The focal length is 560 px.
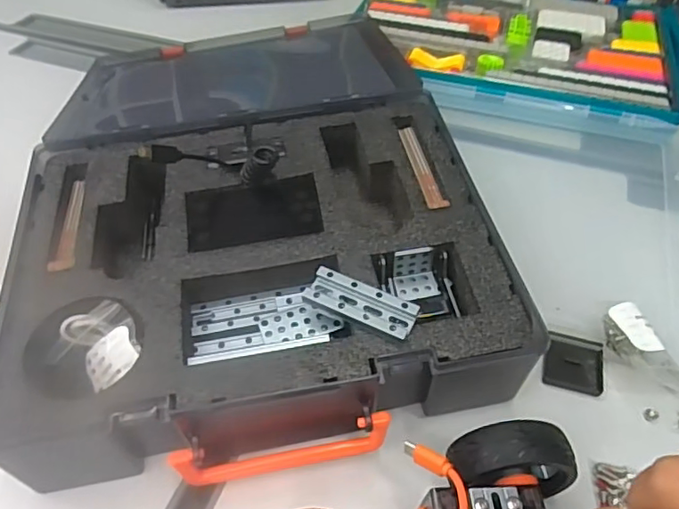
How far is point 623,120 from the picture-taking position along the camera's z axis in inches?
20.67

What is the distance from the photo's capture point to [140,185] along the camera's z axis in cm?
41.6

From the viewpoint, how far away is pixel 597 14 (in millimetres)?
664

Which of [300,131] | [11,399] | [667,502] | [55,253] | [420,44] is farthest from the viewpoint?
[420,44]

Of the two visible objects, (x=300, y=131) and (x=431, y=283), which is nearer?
(x=431, y=283)

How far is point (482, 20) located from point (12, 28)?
0.574 m

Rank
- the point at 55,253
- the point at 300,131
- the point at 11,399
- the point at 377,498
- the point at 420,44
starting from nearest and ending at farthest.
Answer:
the point at 11,399 → the point at 377,498 → the point at 55,253 → the point at 300,131 → the point at 420,44

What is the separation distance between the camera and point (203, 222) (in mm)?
375

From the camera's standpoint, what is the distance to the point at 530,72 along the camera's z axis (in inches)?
22.46

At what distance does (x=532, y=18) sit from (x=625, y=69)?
0.143 metres

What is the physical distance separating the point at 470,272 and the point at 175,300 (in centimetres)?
17.6

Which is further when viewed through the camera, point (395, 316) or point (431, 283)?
point (431, 283)

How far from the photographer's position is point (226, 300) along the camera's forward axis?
36.0 centimetres

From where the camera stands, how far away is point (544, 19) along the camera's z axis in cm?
65.9

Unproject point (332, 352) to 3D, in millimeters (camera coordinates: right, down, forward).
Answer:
(-4, 54, 307)

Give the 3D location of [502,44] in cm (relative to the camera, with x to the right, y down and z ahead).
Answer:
(17.9, -23.2, 61.2)

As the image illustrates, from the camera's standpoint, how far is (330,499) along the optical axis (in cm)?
33.2

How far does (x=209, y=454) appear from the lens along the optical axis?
1.111ft

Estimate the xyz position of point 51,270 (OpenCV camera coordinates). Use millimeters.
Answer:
(-178, 10, 350)

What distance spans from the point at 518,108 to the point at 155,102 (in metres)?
0.347

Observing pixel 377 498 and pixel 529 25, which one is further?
pixel 529 25

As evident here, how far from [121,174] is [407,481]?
0.281 m

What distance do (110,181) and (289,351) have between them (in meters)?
0.189
